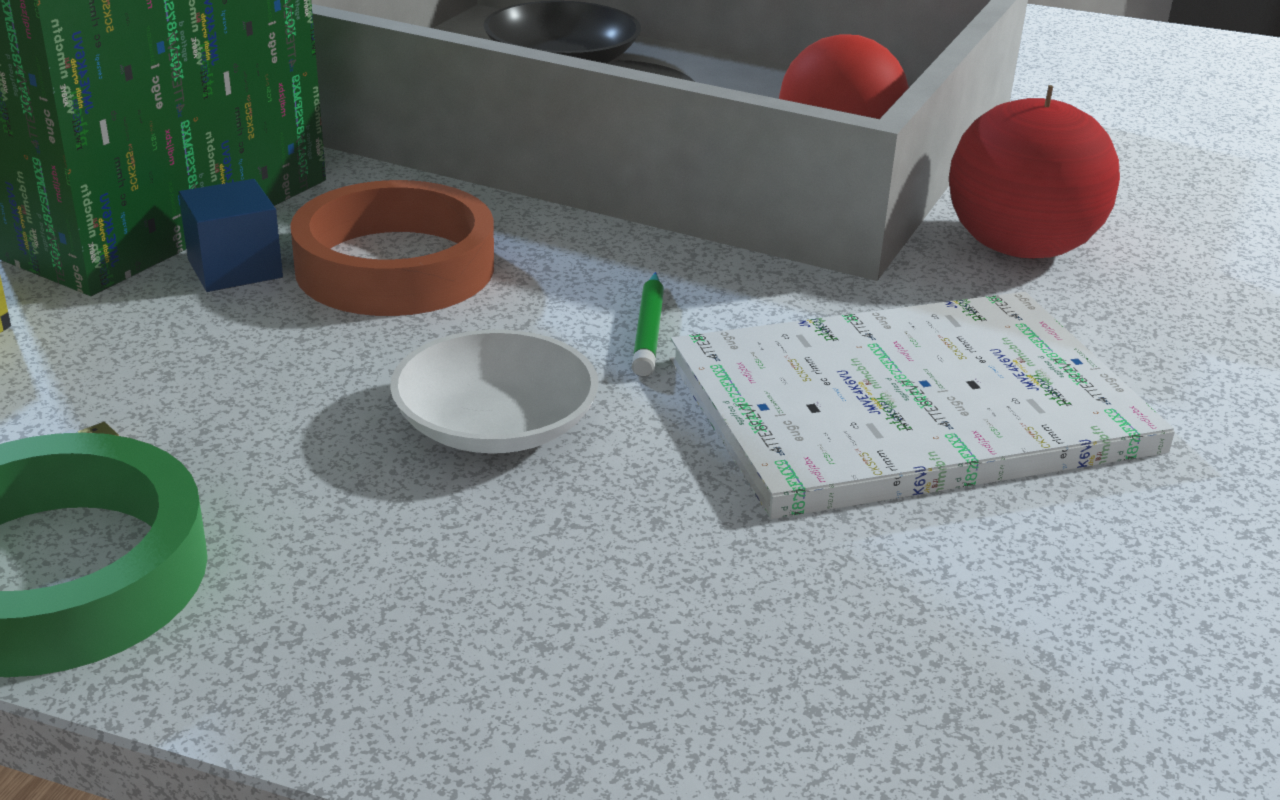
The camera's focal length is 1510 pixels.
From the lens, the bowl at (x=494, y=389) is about 620 mm away.
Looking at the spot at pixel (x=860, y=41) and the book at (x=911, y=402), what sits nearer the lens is the book at (x=911, y=402).
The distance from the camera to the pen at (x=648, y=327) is 656 mm.
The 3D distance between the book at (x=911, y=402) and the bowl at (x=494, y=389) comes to 170 mm.
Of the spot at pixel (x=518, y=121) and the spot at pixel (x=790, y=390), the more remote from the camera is the spot at pixel (x=518, y=121).
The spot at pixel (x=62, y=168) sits 648 mm from the camera.
